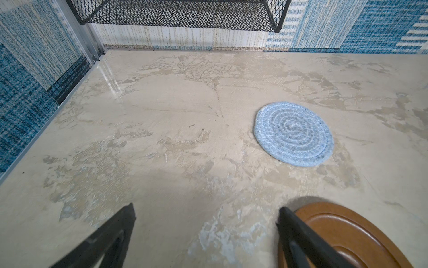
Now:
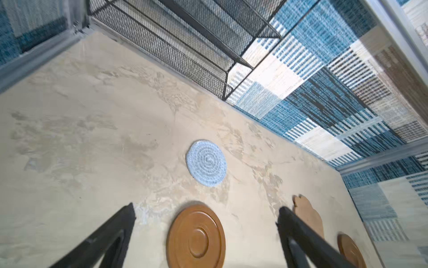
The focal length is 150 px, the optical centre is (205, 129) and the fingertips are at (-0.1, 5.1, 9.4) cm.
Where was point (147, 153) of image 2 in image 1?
[197, 149]
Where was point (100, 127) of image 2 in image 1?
[132, 139]
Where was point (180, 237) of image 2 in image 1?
out of view
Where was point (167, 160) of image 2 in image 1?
[228, 149]
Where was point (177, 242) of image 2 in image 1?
out of view
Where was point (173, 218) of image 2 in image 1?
[276, 238]
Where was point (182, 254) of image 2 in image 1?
out of view
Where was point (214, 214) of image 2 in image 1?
[352, 213]
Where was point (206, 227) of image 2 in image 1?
[351, 244]
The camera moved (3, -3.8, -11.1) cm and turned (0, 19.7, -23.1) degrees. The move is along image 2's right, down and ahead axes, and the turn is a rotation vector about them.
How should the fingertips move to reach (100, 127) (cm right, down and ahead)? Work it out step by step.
In image 1: (132, 139)
Lens distortion: small
With the camera's turn undone = (132, 139) rotated by (0, -19.7, 23.1) degrees = (56, 92)
Parallax in x = 56 - 100 = -44 px
Pixels from centre = 56 - 205 = -149 px
Depth = (focal length * move right - pixels from centre * move ahead) / parallax = (150 * 3 - (-149) * (-11.1)) / (-44) = (450 - 1653.9) / (-44) = -1203.9 / (-44) = 27.4 cm
Right of the camera = (x - centre x) * depth / focal length = (100 - 205) * 27.4 / 150 = -19.2 cm
Down from the camera = (y - centre y) * depth / focal length = (127 - 129) * 27.4 / 150 = -0.4 cm
Offset = (right, down, depth) - fingertips = (-19.2, -0.4, 27.4) - (-0.1, 5.1, 9.4) = (-19.1, -5.5, 18.0) cm
Between the fingers? no
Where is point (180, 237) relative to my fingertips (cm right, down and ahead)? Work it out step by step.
In image 1: out of view, so can't triangulate
Depth ~ 24.6 cm
Right of the camera ~ -4.2 cm
Down from the camera ~ 16.6 cm
Offset = (right, down, depth) - fingertips = (-4.2, 16.6, 24.6) - (-0.1, 5.1, 9.4) = (-4.1, 11.5, 15.2) cm
Between the fingers? no
